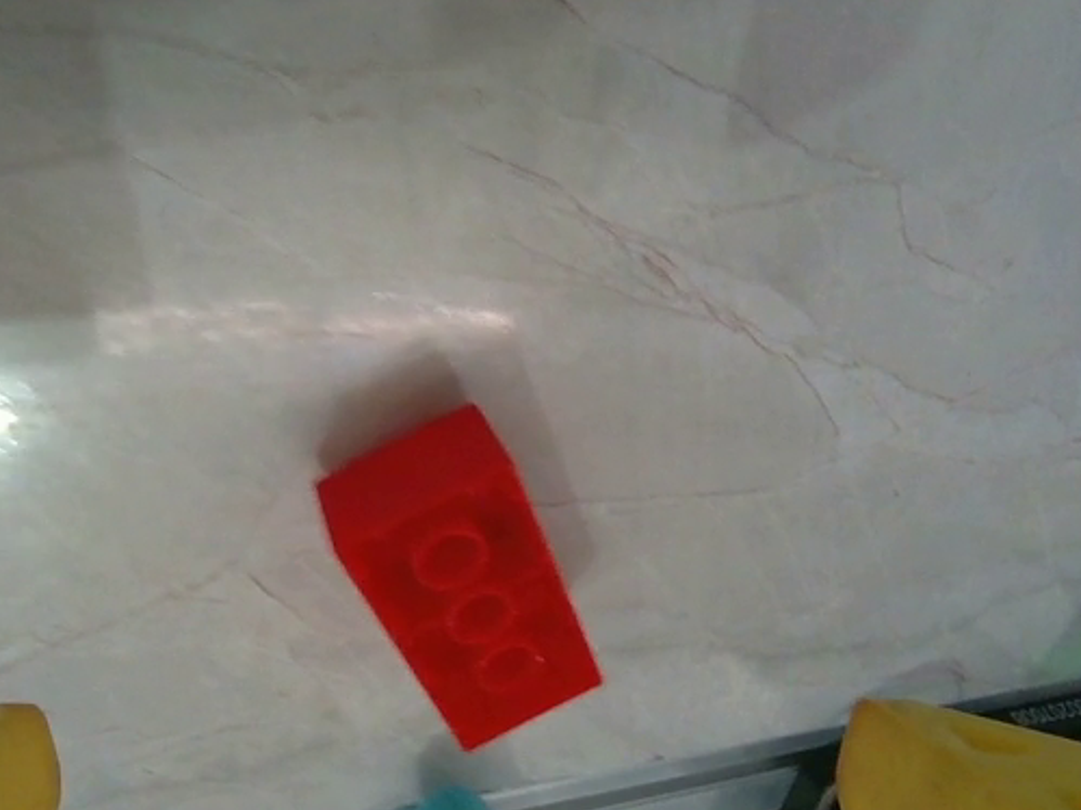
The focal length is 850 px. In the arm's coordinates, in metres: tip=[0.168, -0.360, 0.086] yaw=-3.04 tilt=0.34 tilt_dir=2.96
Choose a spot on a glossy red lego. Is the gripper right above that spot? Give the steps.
Glossy red lego: pixel (438, 540)
Going straight down, the gripper lands at: (316, 440)
Offset right in the picture: about 0.015 m
Offset up in the picture: about -0.010 m
Picture right, in the arm's axes = (cos(yaw), sin(yaw)) = (cos(-3.04), sin(-3.04)) = (-0.995, -0.101)
Picture up, in the arm's axes = (-sin(yaw), cos(yaw)) = (0.101, -0.995)
Move = offset right * picture right + offset up * picture up = 0.015 * (-0.995, -0.101) + (-0.010) * (0.101, -0.995) = (-0.016, 0.008) m
Target = tip + move = (0.168, -0.360) + (-0.016, 0.008) = (0.152, -0.352) m
Length of the move = sqrt((-0.016)^2 + 0.008^2) = 0.018 m
Lined up (within 0.02 m)? 0.018 < 0.02, so yes
